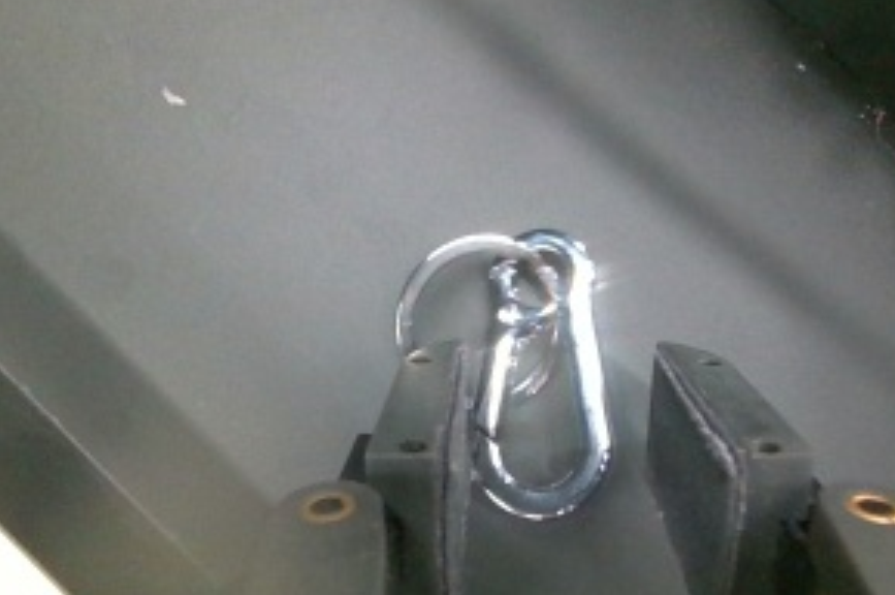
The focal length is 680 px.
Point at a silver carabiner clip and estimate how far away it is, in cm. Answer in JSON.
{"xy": [552, 320], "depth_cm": 10.6}
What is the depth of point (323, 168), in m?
0.124
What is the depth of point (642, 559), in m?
0.121
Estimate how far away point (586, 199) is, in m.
0.125
